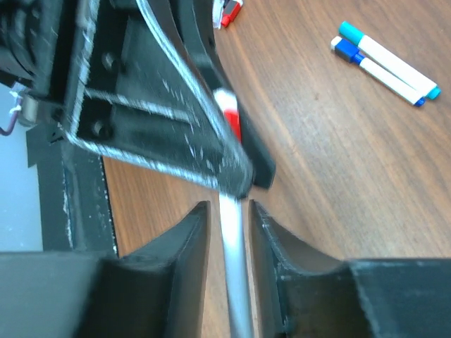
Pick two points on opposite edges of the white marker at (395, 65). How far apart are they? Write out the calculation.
Physical span ≈ 12.0 cm
Edges: (340, 26), (437, 95)
Apparent span = √((437 - 340)² + (95 - 26)²) = 119 px
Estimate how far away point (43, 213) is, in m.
0.380
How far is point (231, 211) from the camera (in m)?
0.109
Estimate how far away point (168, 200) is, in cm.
32.6
